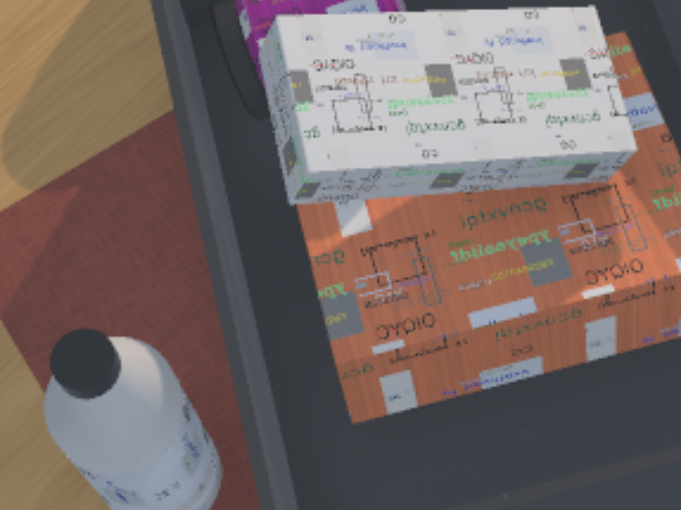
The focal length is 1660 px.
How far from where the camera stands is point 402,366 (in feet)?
2.849

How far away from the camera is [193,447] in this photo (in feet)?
2.828

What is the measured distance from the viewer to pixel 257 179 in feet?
3.305

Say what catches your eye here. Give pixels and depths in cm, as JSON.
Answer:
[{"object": "box", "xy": [442, 103], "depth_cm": 83.8}, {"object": "bottle", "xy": [131, 430], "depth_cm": 79.7}]

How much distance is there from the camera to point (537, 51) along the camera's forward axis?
34.17 inches

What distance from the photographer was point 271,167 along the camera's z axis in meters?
1.010

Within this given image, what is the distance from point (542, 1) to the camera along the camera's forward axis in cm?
103.8

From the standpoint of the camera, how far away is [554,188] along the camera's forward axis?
2.943ft

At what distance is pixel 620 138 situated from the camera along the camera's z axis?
2.824 feet
